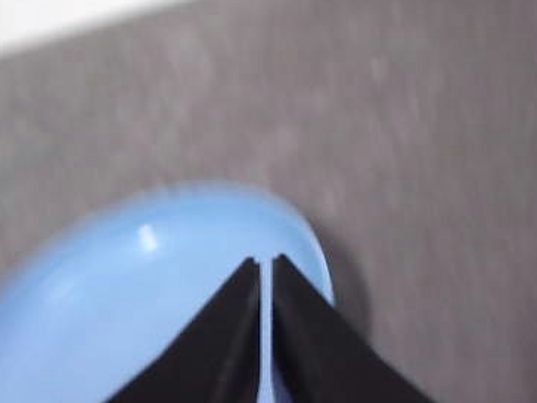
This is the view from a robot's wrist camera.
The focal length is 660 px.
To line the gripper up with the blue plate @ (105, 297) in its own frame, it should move 0.087 m left and 0.153 m down.
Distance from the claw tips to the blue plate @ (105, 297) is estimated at 0.270 m.
